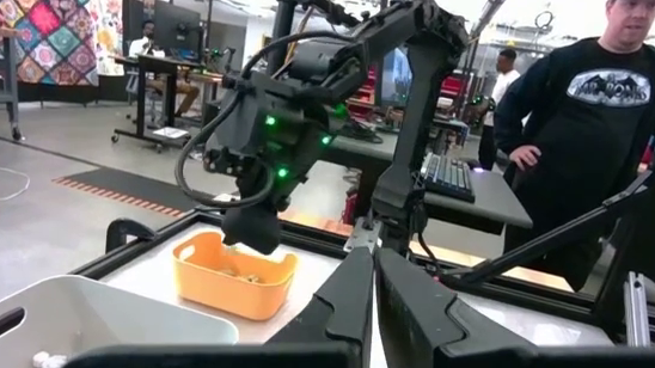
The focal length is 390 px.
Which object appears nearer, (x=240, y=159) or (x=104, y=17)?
(x=240, y=159)

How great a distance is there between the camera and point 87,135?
4266mm

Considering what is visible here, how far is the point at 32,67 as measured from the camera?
492.8cm

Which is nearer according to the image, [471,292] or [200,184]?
[471,292]

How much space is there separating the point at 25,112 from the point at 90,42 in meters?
1.281

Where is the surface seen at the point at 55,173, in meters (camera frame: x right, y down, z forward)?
(-2.140, -0.078, 3.094)

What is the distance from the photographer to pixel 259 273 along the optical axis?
1.810 ft

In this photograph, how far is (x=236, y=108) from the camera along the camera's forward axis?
376 millimetres

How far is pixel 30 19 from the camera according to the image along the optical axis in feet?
15.723

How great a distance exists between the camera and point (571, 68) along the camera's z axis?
125.7 cm

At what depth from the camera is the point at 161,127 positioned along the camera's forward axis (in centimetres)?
455.4

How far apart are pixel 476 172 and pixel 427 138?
31.48 inches

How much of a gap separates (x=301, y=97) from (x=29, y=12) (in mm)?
5954

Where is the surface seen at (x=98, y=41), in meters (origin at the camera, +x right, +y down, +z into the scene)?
(-3.129, -1.952, 5.419)

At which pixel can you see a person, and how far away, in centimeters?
[600,110], 120.1 centimeters

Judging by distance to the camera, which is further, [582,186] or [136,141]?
[136,141]

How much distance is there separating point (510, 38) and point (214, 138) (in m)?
4.927

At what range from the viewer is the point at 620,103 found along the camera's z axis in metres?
1.177
